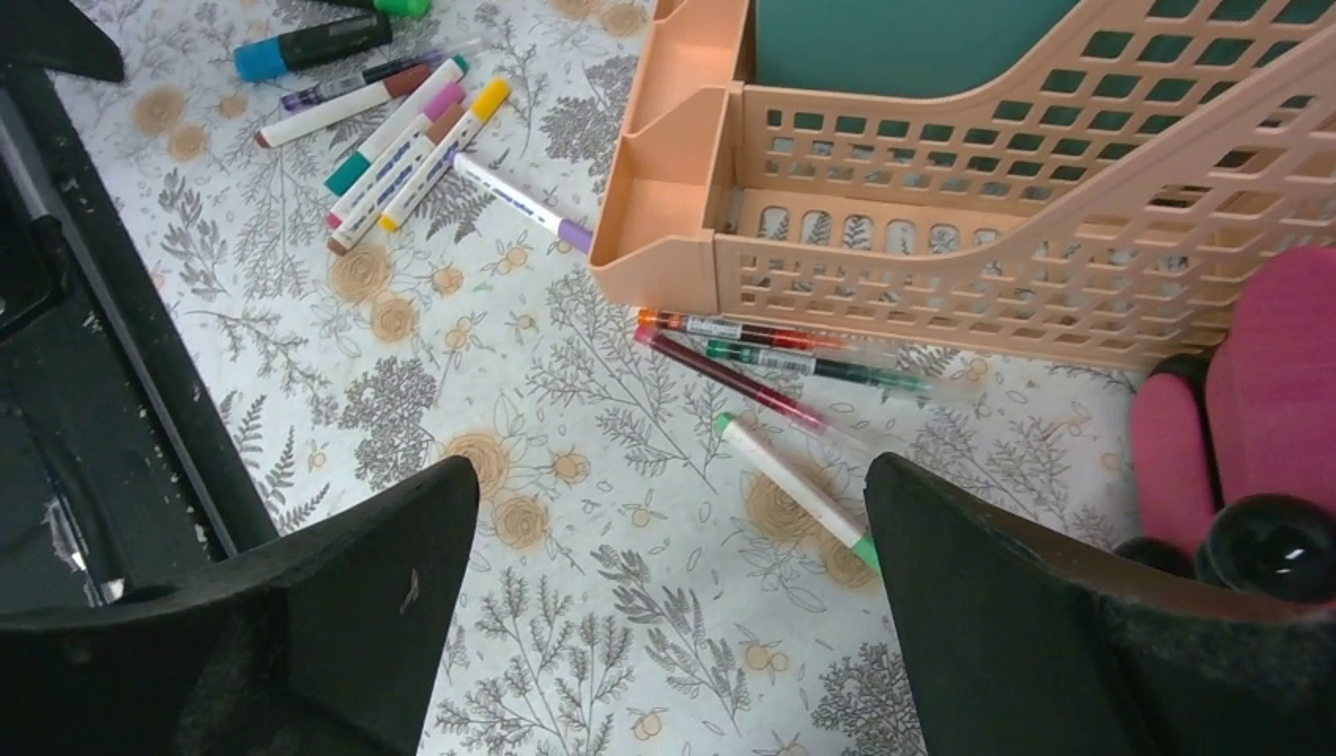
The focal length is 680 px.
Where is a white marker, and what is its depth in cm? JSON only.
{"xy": [791, 481], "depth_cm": 34.3}
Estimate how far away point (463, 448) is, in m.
0.377
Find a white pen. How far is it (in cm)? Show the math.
Pixel: (493, 93)
Endpoints: (384, 228), (505, 81)
Size in pixels = √((505 − 384)² + (228 − 81)²) = 190 px
Actual size ≈ 12.3 cm
Distance from the camera = focal length × actual size / size in pixels = 680 × 12.3 / 190 = 44.0 cm
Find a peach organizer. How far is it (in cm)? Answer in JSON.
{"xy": [1042, 216], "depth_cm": 24.0}
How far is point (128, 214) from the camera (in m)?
0.447
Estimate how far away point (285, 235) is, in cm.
43.0
